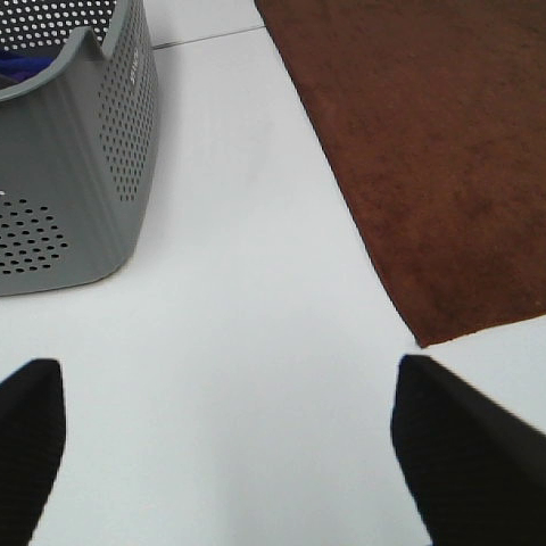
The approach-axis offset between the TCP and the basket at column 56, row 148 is 25.4 cm.
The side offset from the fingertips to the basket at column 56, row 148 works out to 10.4 cm to the left.
